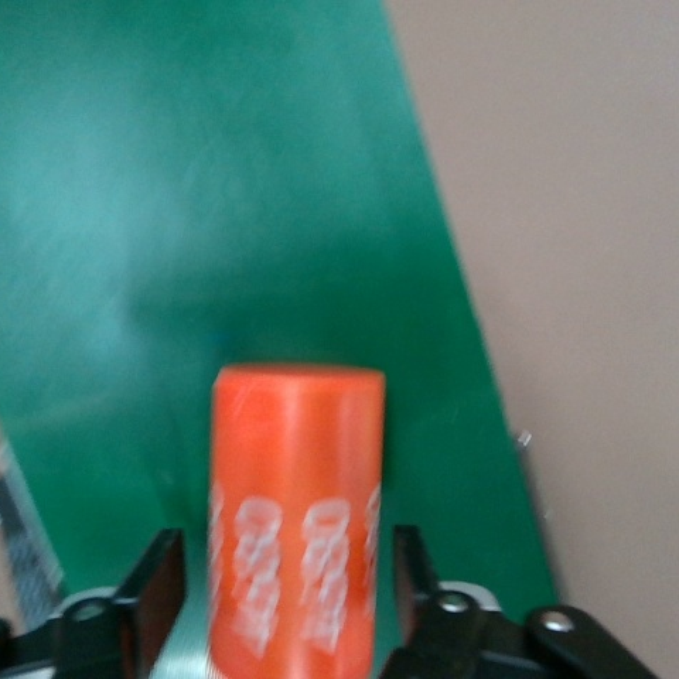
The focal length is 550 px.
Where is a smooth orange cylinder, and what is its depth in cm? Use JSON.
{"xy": [299, 480], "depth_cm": 12.7}
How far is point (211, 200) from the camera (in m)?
0.163
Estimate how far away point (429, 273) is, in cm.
17.3
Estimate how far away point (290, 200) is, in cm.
16.6
